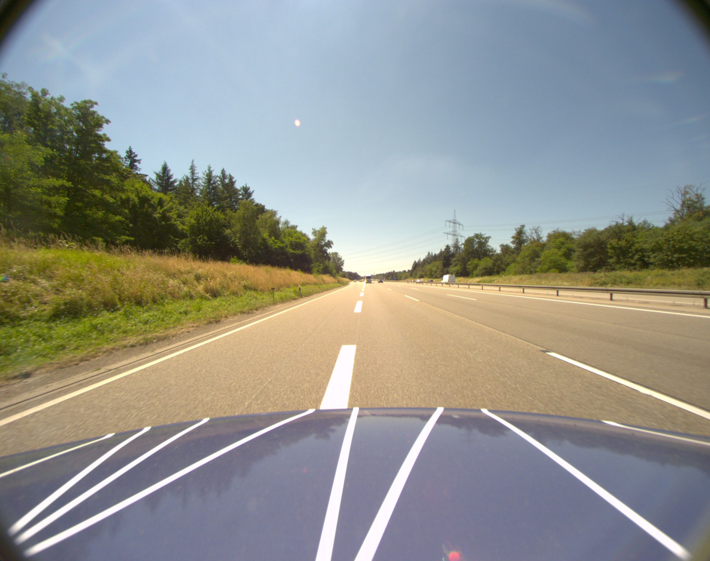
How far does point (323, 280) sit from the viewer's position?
46.4m

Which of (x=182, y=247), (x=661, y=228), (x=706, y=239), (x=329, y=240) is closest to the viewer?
(x=182, y=247)

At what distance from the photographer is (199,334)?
7.91m

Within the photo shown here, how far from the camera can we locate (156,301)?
8999mm

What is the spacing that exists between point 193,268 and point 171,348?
9006mm

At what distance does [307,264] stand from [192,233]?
2024 cm

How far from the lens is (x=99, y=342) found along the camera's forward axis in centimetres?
595

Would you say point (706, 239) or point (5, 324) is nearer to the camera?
point (5, 324)

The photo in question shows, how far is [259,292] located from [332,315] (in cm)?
841

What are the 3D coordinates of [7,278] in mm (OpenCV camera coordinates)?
(-8612, -115, 6151)

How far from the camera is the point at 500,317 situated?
9.69m

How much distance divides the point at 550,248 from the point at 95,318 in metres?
97.2

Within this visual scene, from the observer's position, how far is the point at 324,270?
237ft

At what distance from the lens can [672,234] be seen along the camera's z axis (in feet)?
135

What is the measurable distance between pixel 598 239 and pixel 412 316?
69.7m

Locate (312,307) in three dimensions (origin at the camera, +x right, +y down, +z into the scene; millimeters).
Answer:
(-2640, 1461, 14984)

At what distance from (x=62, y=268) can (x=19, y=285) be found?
1433 mm

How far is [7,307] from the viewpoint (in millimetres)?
5521

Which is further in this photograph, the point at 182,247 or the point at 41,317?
the point at 182,247

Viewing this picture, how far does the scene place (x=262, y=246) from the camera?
1749 inches

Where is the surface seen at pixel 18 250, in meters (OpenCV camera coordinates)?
(-9.31, -0.90, 6.87)

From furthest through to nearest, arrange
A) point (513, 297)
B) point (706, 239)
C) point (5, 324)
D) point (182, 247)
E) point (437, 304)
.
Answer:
point (706, 239) > point (182, 247) > point (513, 297) > point (437, 304) > point (5, 324)
